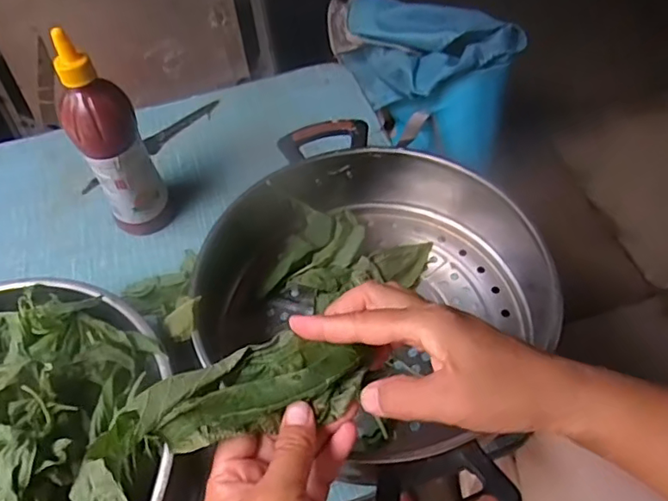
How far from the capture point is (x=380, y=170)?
608 mm

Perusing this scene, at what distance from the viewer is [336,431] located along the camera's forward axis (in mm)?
334

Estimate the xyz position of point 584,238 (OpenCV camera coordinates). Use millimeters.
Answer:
(502, -25, 1107)

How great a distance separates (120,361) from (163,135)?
17.08 inches

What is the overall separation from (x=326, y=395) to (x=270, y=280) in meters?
0.258

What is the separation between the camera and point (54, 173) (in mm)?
735

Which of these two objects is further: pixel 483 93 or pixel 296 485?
pixel 483 93

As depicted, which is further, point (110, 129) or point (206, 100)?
point (206, 100)

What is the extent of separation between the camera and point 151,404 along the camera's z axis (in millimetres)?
322

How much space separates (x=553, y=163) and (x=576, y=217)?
119mm

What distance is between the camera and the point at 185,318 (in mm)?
455

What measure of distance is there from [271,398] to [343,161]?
1.046ft

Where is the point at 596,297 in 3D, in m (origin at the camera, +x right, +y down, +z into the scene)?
(0.518, 0.093, 1.089)

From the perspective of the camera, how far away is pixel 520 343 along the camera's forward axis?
31.6 centimetres

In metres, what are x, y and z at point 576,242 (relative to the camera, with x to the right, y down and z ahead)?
(0.489, -0.017, 1.113)

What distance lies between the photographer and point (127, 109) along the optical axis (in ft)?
1.836

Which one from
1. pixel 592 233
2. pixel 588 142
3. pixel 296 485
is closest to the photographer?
pixel 296 485

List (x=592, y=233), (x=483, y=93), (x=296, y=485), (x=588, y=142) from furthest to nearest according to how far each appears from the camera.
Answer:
(x=588, y=142) > (x=592, y=233) > (x=483, y=93) > (x=296, y=485)

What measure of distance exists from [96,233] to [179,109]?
9.31 inches

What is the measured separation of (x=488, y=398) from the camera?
0.293 metres

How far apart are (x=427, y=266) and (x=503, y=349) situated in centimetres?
28.7

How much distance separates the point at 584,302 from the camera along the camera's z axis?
1.103 meters

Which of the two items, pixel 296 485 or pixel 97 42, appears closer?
pixel 296 485
